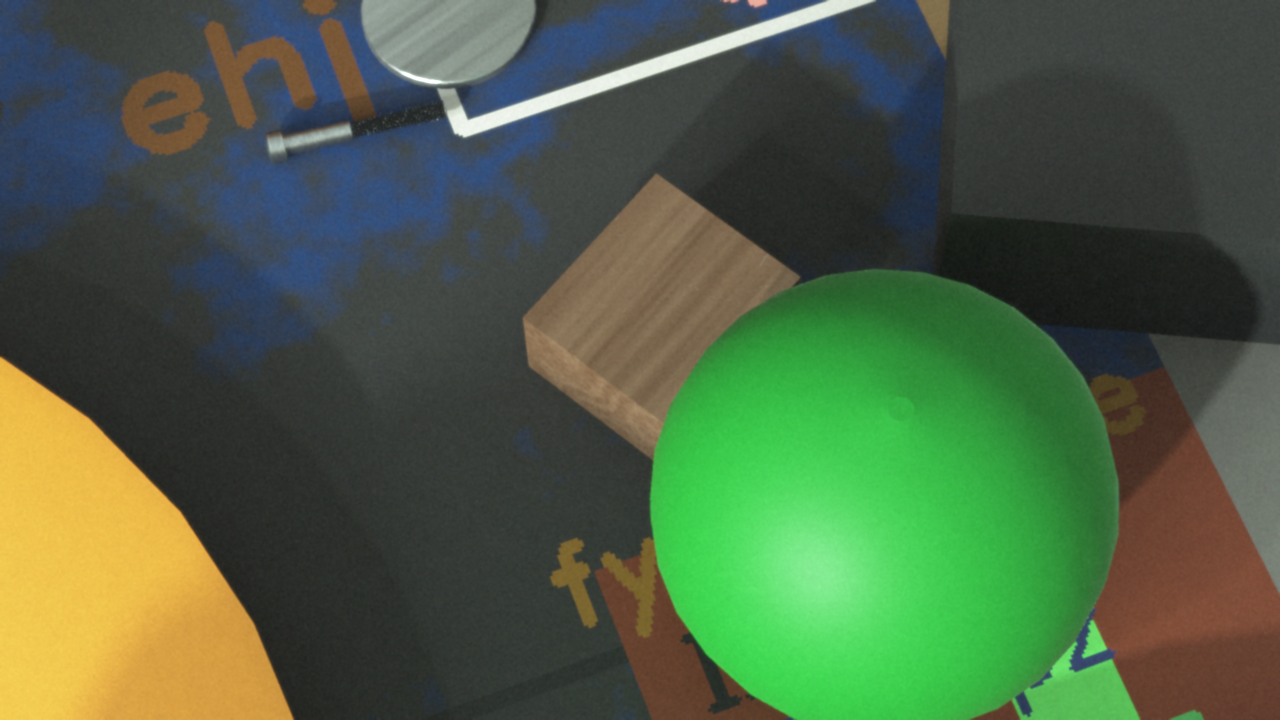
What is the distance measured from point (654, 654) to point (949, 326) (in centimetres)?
6.7

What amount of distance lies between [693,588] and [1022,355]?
4.7cm

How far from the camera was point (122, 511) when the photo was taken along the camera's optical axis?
33.2 cm

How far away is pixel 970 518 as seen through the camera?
291mm

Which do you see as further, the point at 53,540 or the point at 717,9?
the point at 717,9

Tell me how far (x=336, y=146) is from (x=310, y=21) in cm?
2.1

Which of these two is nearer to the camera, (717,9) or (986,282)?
(986,282)

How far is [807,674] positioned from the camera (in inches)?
11.80

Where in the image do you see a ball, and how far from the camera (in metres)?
[884,500], 0.290 metres

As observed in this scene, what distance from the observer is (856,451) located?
0.956 ft

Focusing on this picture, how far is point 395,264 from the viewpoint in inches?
14.34

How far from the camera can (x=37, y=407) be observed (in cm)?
33.8

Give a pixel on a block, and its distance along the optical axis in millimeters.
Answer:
[646,308], 344 millimeters

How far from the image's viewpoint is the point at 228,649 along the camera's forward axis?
0.324 m

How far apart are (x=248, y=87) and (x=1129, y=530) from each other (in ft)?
0.458

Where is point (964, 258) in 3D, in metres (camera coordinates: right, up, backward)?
(0.043, 0.013, -0.343)

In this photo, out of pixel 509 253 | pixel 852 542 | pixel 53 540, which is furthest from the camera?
pixel 509 253

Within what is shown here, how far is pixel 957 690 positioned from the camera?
300 mm

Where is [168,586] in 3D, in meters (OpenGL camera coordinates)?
(-0.059, -0.028, -0.328)
